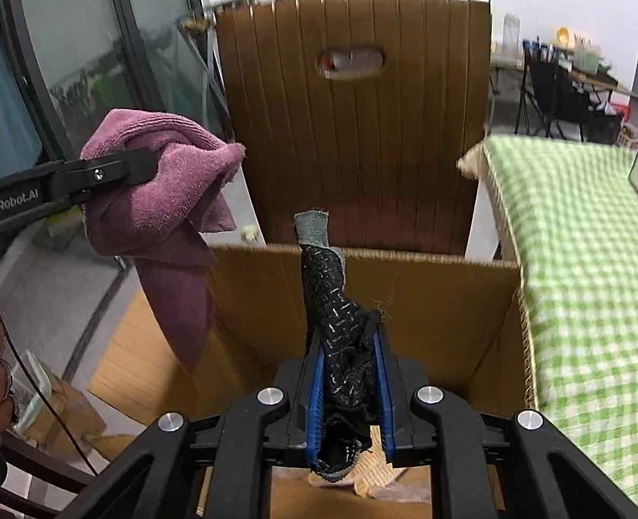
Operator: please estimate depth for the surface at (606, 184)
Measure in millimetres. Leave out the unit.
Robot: 238
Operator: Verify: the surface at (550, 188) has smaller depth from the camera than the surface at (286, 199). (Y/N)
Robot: Y
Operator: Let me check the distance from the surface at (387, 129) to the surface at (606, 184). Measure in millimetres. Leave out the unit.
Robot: 302
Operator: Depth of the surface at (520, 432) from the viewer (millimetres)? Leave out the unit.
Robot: 56
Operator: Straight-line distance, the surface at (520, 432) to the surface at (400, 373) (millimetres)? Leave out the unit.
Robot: 38
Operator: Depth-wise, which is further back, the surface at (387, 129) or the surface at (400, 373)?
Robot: surface at (387, 129)
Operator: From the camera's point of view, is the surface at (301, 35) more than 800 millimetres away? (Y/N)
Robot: N
